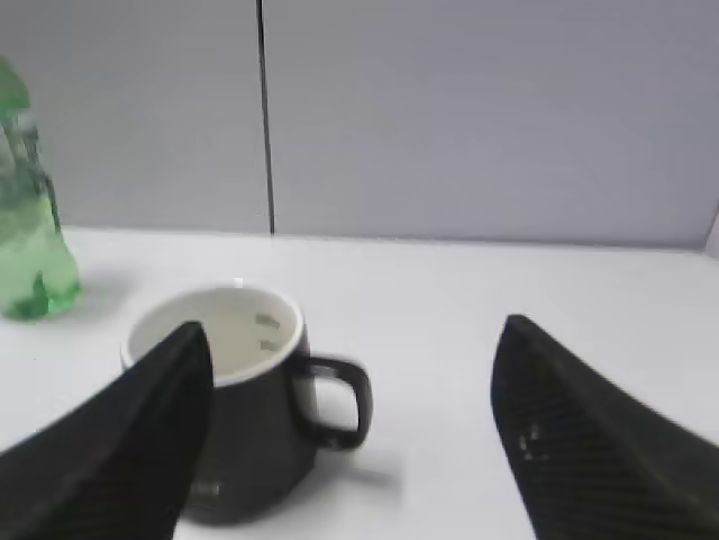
far object point <671, 25> vs point <112, 516>: point <671, 25>
est. distance point <455, 272> to point <671, 25> (inches): 11
more distant: point <260, 357> or point <455, 272>: point <455, 272>
point <607, 252> distance from lens (inches): 22
